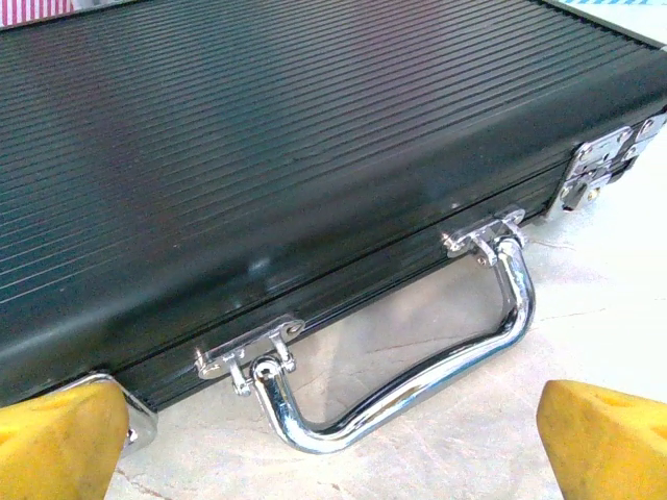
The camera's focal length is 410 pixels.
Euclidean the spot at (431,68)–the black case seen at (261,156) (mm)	80
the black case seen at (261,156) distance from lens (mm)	131
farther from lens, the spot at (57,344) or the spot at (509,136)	spot at (509,136)
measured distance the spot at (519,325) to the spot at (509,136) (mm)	68
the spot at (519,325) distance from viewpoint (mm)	150
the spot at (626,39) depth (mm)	165
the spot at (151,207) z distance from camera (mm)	119
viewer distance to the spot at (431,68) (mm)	159
